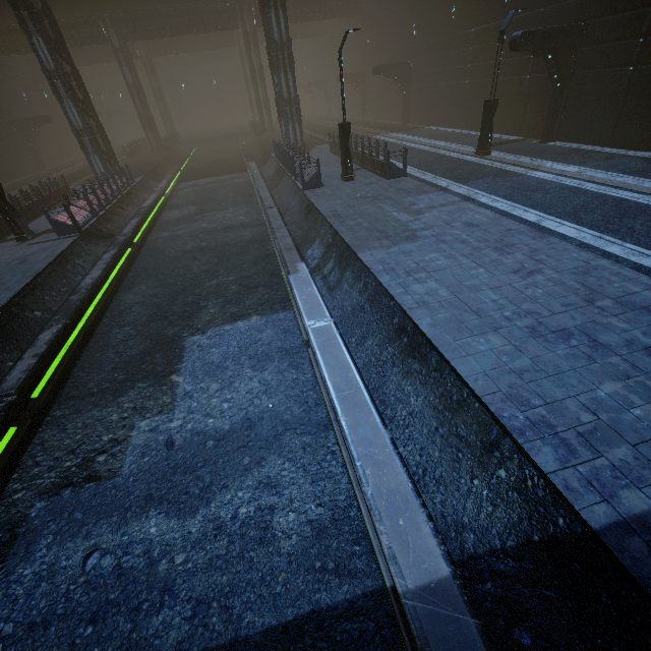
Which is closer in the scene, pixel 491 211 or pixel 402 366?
pixel 402 366

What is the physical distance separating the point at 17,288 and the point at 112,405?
646cm

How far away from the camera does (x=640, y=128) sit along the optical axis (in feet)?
47.3

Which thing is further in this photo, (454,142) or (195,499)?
(454,142)

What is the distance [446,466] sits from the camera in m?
4.84

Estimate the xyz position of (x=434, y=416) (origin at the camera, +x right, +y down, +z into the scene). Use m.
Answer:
(1.81, 1.51, 5.39)

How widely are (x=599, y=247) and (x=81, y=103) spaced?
94.2ft

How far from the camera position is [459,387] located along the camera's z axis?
5.20 metres

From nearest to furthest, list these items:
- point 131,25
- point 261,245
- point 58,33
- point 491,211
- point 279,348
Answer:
point 279,348, point 491,211, point 261,245, point 58,33, point 131,25

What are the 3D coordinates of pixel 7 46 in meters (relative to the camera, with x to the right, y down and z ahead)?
(-30.61, -26.89, 31.34)

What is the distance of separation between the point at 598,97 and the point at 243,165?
25916 mm

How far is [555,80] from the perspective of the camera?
16.5 metres

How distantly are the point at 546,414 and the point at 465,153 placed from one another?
60.3 feet

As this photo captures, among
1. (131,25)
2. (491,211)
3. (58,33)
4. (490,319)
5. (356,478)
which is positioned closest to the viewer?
(356,478)

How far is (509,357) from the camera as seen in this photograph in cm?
535

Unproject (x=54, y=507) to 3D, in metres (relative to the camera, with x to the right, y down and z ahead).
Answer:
(-4.44, 2.97, 5.33)

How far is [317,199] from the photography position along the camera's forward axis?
46.6ft

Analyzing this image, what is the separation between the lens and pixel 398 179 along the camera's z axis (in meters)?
15.4

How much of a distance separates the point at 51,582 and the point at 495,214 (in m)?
13.1

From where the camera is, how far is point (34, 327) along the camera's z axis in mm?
9477

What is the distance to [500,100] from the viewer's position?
21328mm

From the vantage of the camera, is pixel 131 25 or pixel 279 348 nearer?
pixel 279 348

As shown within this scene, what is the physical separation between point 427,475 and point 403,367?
205 cm
